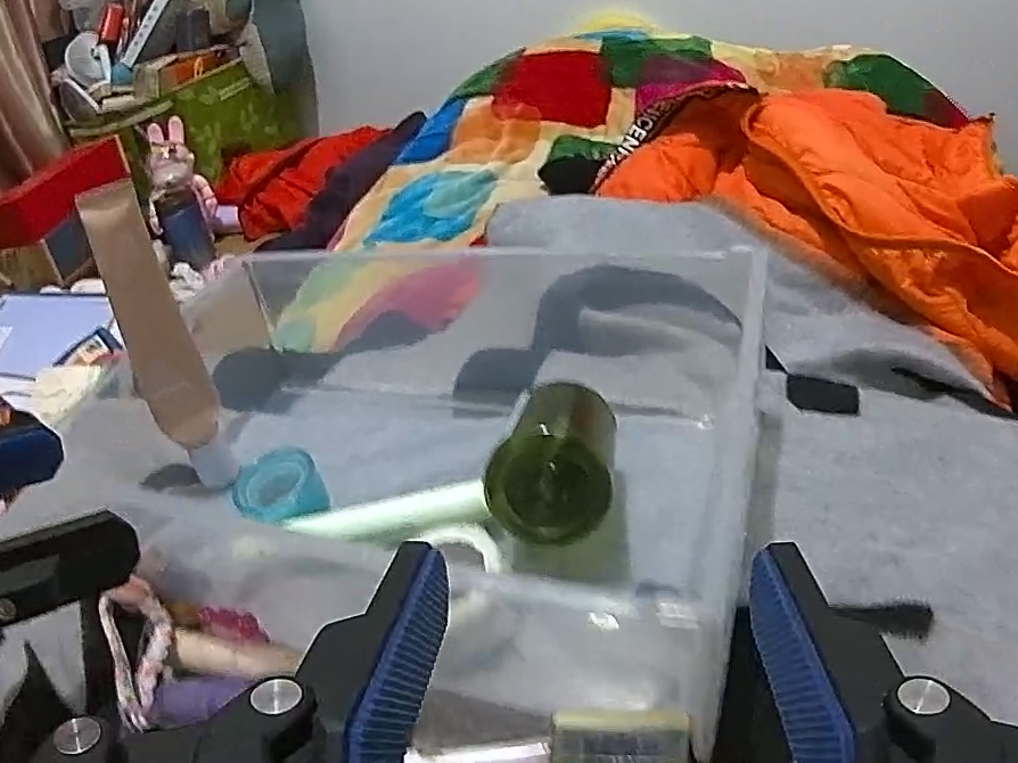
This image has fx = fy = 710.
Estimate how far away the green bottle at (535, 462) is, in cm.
21.9
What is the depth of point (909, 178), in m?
0.50
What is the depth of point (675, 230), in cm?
45.9
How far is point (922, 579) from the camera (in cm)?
21.1
